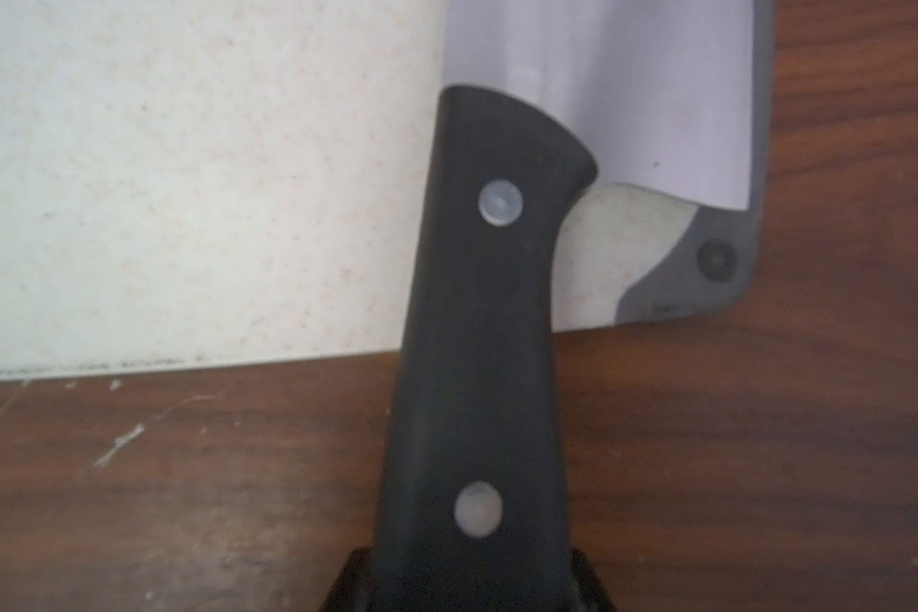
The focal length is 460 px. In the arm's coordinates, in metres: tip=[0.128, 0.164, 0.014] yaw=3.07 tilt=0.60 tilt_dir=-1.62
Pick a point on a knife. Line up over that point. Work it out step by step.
Knife: at (486, 325)
Spot straight below the gripper: (447, 562)
Offset right in the picture ≈ 0.007 m
Offset up in the picture ≈ 0.044 m
Picture right, in the arm's axes = (cos(yaw), sin(yaw)) = (cos(3.07), sin(3.07)) = (-0.997, 0.072)
Picture up, in the arm's axes = (-sin(yaw), cos(yaw)) = (-0.072, -0.997)
Move = offset right × picture right + offset up × picture up = 0.007 × (-0.997, 0.072) + 0.044 × (-0.072, -0.997) = (-0.010, -0.043) m
New position = tip + move = (0.128, 0.164) + (-0.010, -0.043) = (0.118, 0.121) m
Distance to move = √((-0.010)² + (-0.043)²) = 0.044 m
Lined up to begin with (within 0.02 m)? 0.044 ≥ 0.02, so no
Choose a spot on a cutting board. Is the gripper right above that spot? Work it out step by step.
Cutting board: at (56, 133)
Spot straight below the gripper: (447, 562)
Offset right in the picture ≈ -0.085 m
Offset up in the picture ≈ 0.082 m
Picture right, in the arm's axes = (cos(yaw), sin(yaw)) = (cos(3.07), sin(3.07)) = (-0.997, 0.072)
Picture up, in the arm's axes = (-sin(yaw), cos(yaw)) = (-0.072, -0.997)
Move = offset right × picture right + offset up × picture up = -0.085 × (-0.997, 0.072) + 0.082 × (-0.072, -0.997) = (0.079, -0.088) m
New position = tip + move = (0.128, 0.164) + (0.079, -0.088) = (0.207, 0.076) m
Distance to move = √(0.079² + (-0.088)²) = 0.118 m
Lined up (within 0.02 m)? 0.118 ≥ 0.02, so no
